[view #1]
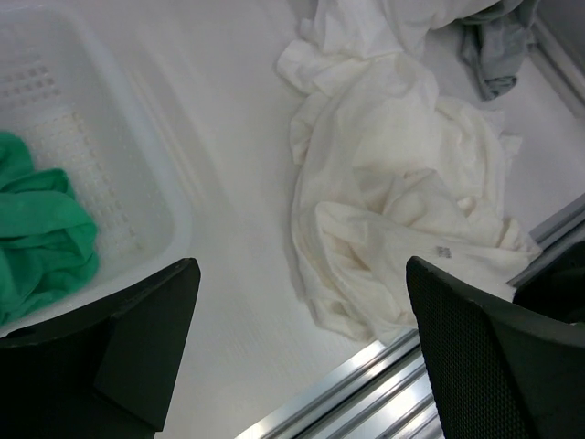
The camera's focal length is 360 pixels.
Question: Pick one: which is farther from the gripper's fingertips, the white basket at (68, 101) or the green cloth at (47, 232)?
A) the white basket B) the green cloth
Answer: A

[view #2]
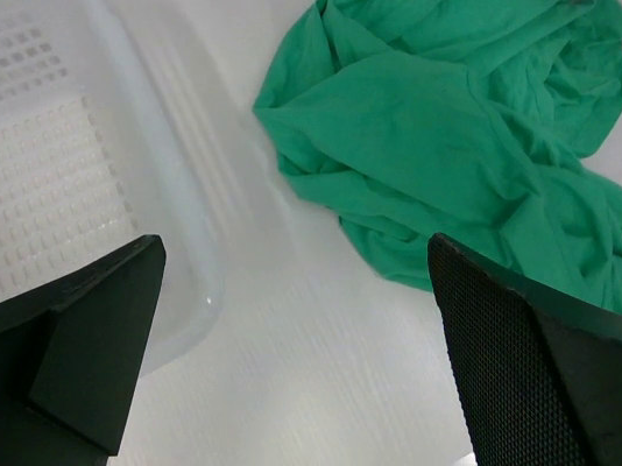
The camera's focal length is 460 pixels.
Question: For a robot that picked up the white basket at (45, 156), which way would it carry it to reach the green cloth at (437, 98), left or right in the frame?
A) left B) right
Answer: B

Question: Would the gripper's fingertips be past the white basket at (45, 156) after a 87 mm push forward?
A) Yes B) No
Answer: B

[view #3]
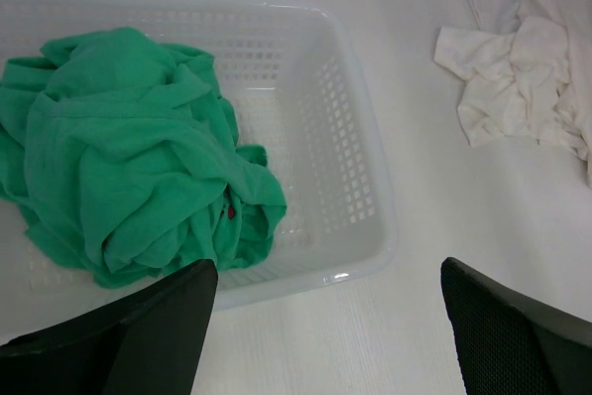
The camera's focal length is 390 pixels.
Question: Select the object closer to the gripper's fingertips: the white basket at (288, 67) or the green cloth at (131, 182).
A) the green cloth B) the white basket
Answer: A

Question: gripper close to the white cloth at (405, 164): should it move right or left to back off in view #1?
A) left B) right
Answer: A

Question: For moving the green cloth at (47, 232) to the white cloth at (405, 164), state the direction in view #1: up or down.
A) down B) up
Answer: B

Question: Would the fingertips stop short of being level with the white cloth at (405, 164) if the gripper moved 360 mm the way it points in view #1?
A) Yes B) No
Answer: B

